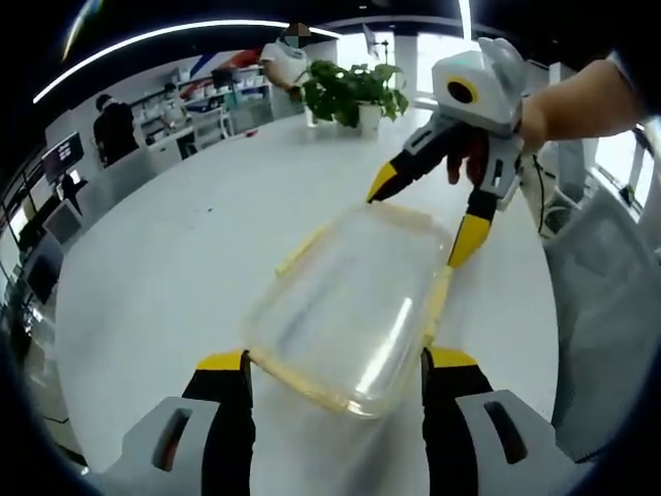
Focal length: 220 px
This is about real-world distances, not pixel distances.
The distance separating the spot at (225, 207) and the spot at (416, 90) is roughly 224.1 inches.
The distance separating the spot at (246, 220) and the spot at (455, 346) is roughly 13.1 inches.
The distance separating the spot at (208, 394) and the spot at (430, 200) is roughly 15.4 inches.
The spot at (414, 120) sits 38.6 inches from the camera.
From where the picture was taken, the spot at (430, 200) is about 14.0 inches away.
